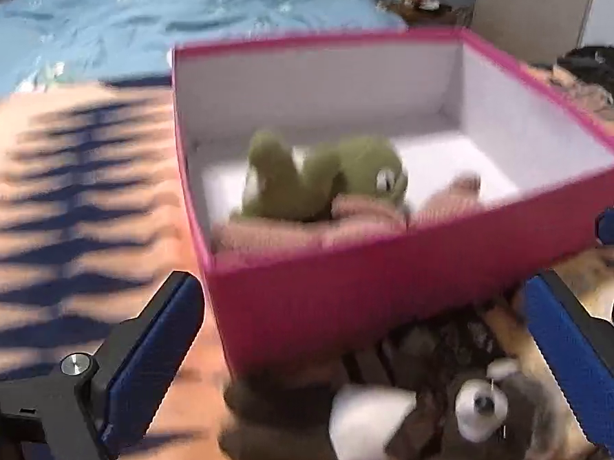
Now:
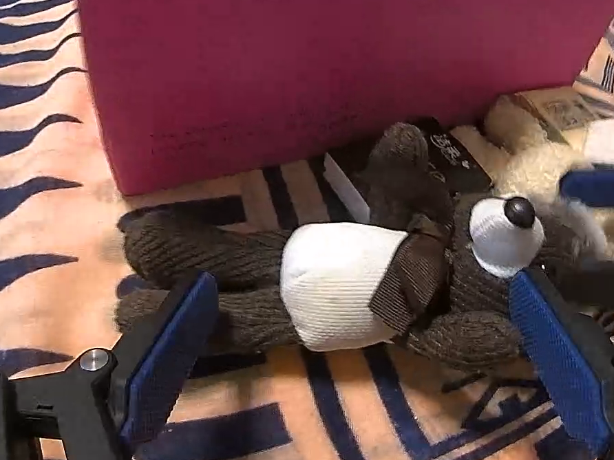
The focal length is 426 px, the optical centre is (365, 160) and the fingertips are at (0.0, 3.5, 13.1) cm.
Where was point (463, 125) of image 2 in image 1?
[495, 308]
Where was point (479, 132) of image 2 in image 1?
[507, 313]
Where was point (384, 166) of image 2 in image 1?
[405, 360]
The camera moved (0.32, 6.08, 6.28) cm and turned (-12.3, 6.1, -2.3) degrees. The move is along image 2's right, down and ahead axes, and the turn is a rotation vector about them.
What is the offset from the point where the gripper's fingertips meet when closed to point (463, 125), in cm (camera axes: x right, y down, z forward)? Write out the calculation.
Match in image 1: (495, 308)
Lens distortion: too large to triangulate
Estimated depth ≈ 22.3 cm
Right of the camera = (x - centre x) * depth / focal length = (463 - 365) * 22.3 / 426 = 5.1 cm
Down from the camera = (y - centre y) * depth / focal length = (125 - 160) * 22.3 / 426 = -1.8 cm
Offset = (right, down, depth) - fingertips = (5.1, -1.8, 22.3) - (0.0, 3.5, 13.1) = (5.1, -5.3, 9.2) cm
Between the fingers? no
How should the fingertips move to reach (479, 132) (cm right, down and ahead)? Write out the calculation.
Match in image 1: (507, 313)
Lens distortion: too large to triangulate
Estimated depth ≈ 21.9 cm
Right of the camera ≈ 6.0 cm
Down from the camera ≈ -1.5 cm
Offset = (right, down, depth) - fingertips = (6.0, -1.5, 21.9) - (0.0, 3.5, 13.1) = (6.0, -5.0, 8.8) cm
Between the fingers? no
